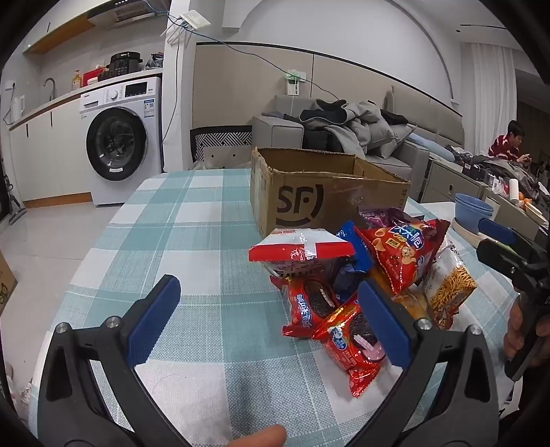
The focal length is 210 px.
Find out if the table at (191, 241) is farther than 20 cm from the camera Yep
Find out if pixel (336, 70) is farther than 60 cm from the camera Yep
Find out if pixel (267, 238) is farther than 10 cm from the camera Yep
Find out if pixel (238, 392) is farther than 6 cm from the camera Yep
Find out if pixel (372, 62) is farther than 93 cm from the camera Yep
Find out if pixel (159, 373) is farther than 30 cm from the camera Nope
